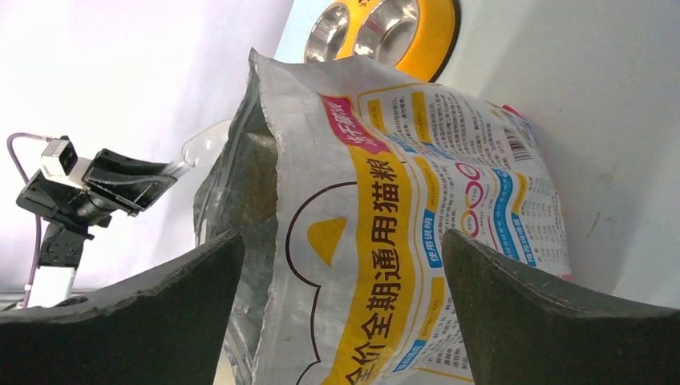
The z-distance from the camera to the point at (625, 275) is 29 cm.
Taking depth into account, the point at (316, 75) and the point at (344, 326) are 18 cm apart.
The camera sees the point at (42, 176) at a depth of 52 cm.
